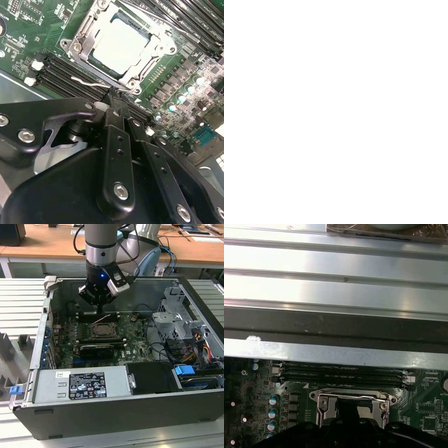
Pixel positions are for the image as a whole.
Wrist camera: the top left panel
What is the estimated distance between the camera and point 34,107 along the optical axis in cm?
8.5

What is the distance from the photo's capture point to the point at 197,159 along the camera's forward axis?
23.8cm

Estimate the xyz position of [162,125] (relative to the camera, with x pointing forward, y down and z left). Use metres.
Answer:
(0.240, 0.016, -0.064)

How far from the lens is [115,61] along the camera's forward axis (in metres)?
0.187

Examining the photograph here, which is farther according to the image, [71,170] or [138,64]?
[138,64]

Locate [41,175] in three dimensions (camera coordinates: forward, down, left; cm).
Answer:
(6.2, 2.2, 2.4)

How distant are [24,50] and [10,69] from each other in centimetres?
2.9

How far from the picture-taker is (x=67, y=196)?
0.194 ft

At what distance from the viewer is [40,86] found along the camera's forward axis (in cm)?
20.7

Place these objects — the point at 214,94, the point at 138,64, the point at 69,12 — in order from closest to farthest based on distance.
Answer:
the point at 69,12 < the point at 138,64 < the point at 214,94

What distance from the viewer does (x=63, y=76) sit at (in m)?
0.199

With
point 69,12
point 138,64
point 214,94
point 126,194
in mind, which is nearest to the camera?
point 126,194

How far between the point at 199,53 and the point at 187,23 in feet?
0.115

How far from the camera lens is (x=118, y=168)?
0.072 m

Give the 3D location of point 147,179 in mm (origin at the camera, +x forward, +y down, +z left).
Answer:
(83, 30, -16)

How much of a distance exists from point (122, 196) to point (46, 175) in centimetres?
2.6

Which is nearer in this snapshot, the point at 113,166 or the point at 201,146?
the point at 113,166

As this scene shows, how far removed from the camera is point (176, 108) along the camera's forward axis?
0.228 m

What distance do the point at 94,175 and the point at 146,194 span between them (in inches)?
0.88

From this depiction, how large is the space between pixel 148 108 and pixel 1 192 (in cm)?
18.7

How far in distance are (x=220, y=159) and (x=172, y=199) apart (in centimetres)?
18.0

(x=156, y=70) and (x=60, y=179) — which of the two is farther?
(x=156, y=70)

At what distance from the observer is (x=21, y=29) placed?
0.176 m
